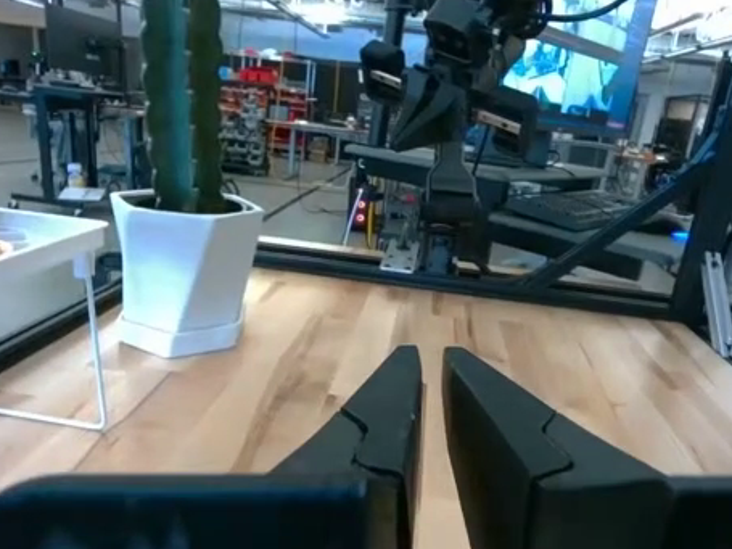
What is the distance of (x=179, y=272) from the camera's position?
1.493 ft

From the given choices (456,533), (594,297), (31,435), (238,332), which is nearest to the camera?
(456,533)

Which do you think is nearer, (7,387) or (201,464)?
(201,464)

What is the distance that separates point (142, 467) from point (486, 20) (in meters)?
0.431

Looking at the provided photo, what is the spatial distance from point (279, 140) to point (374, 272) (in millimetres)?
3619

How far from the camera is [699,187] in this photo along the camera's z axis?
68.1 cm

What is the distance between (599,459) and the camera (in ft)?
0.196

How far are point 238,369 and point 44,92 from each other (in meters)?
3.451

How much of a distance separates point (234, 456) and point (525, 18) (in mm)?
421

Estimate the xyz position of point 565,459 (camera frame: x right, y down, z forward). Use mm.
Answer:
(23, 22, 60)

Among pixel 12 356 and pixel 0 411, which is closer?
pixel 0 411

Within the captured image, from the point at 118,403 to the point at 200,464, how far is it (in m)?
0.089

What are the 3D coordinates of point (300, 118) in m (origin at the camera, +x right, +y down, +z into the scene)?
(-0.495, -1.180, 3.964)

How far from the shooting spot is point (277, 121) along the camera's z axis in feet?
12.944

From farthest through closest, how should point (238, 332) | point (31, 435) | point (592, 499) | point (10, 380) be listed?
1. point (238, 332)
2. point (10, 380)
3. point (31, 435)
4. point (592, 499)

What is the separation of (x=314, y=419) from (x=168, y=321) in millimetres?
169

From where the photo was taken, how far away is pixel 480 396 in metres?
0.080

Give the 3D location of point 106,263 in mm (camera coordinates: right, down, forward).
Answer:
(-286, -12, 585)

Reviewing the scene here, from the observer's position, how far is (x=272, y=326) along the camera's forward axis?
471mm

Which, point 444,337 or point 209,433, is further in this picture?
point 444,337

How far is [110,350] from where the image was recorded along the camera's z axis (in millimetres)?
416

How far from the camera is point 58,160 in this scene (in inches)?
133.30

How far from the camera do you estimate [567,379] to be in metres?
0.464
